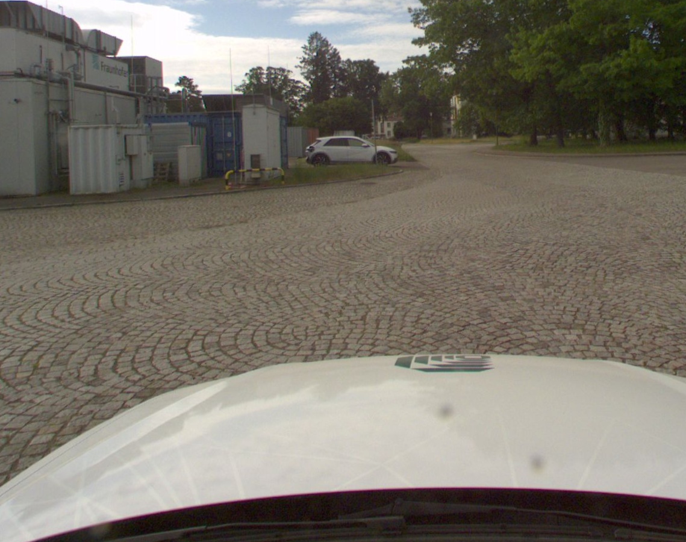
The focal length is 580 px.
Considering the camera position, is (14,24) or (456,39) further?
(456,39)

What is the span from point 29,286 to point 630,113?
45226 mm

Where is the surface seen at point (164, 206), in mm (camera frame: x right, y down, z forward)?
(-4591, -1757, 16369)

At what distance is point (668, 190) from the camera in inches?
490

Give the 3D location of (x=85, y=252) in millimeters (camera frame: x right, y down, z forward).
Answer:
(-3734, -357, 9607)

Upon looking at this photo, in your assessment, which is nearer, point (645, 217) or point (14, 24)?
point (645, 217)

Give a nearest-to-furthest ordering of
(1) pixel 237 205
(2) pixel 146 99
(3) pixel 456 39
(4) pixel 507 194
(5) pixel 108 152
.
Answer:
(4) pixel 507 194 → (1) pixel 237 205 → (5) pixel 108 152 → (2) pixel 146 99 → (3) pixel 456 39

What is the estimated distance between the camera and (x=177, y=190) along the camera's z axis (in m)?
19.4

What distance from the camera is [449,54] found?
37885 mm

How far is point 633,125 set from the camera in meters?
42.4

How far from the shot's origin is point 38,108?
18716 mm

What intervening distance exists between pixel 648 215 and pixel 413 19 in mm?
39159

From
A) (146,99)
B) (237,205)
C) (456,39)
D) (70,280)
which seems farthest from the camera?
(456,39)

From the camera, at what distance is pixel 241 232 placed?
10795 millimetres

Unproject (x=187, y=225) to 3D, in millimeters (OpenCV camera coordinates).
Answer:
(-3131, -1003, 12936)

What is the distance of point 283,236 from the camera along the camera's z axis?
969cm

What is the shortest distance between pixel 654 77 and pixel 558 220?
25.3 meters

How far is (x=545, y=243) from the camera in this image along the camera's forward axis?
7805mm

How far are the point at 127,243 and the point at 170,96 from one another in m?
21.4

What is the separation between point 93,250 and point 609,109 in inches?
1232

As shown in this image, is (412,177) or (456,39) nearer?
(412,177)

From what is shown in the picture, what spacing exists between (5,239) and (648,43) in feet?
110

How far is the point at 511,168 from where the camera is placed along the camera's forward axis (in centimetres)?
2326
